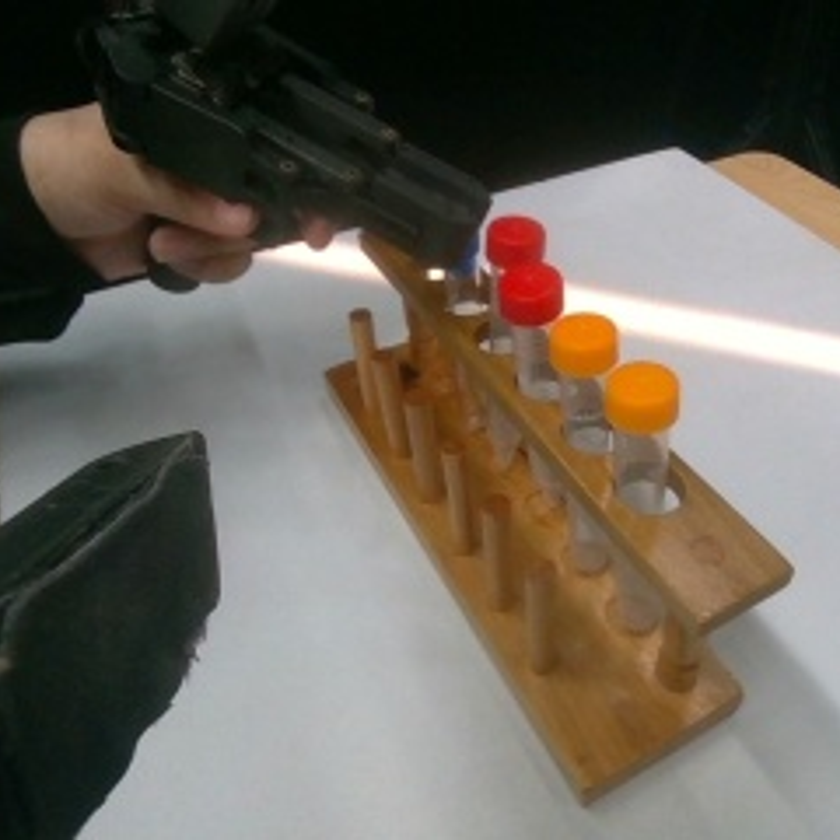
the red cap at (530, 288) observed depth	23 cm.
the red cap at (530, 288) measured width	2 cm.
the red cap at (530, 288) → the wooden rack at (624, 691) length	14 cm.
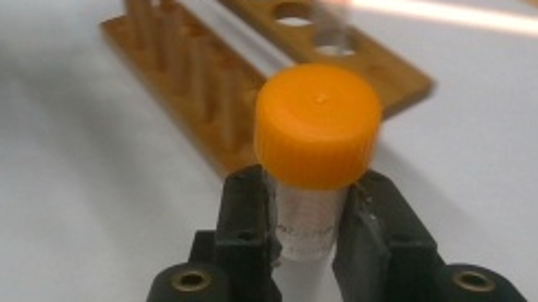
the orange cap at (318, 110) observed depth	6 cm.
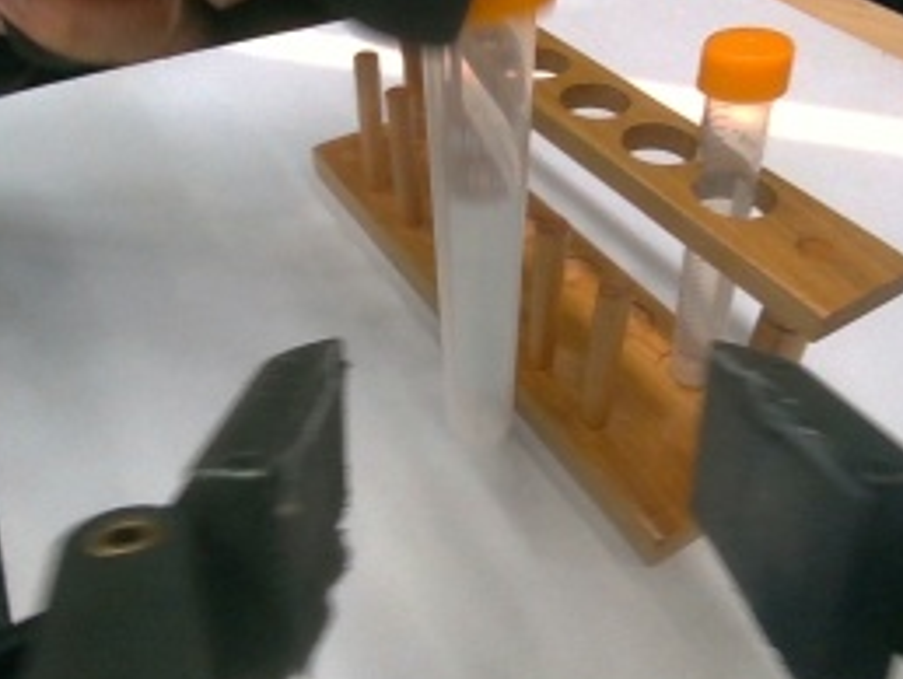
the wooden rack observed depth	23 cm.
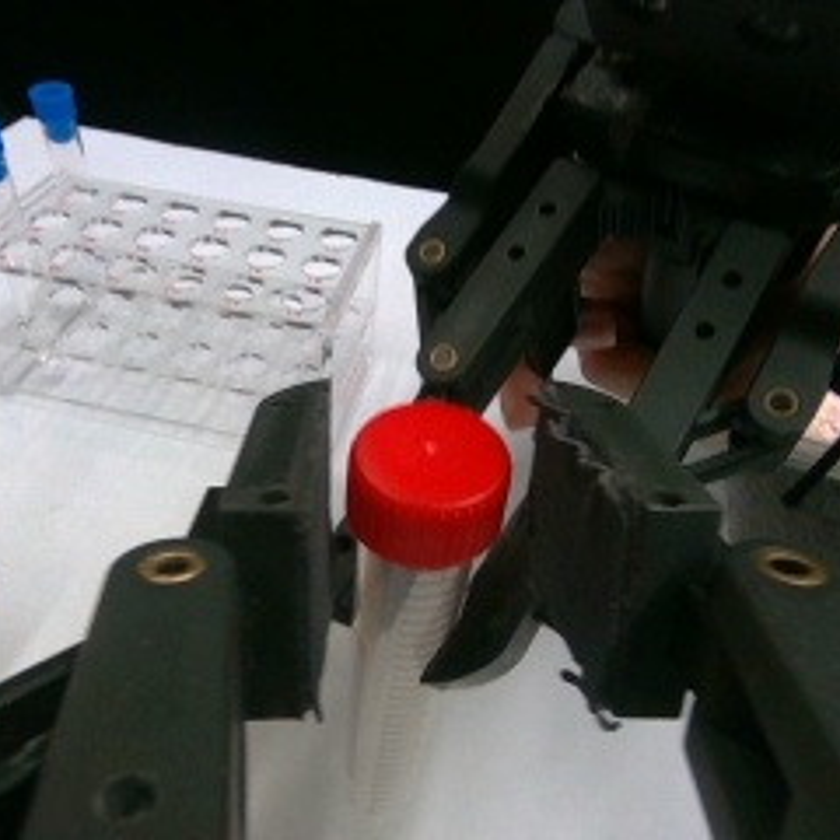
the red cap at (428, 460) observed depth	10 cm.
